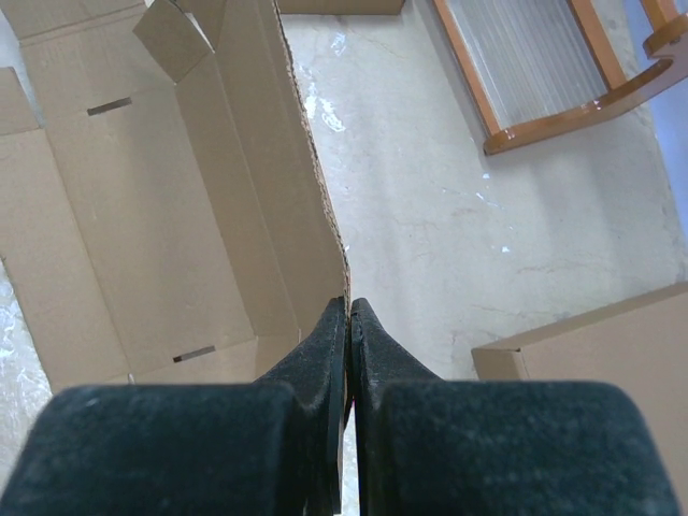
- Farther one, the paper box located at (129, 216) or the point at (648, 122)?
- That's the point at (648, 122).
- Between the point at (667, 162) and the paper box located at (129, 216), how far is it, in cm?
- Roughly 53.6 cm.
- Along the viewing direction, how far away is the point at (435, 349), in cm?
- Looks like 35.2 cm.
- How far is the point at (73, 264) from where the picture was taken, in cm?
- The depth is 27.6 cm.
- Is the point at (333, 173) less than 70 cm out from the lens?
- Yes.
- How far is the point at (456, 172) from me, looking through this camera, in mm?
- Approximately 388 mm.
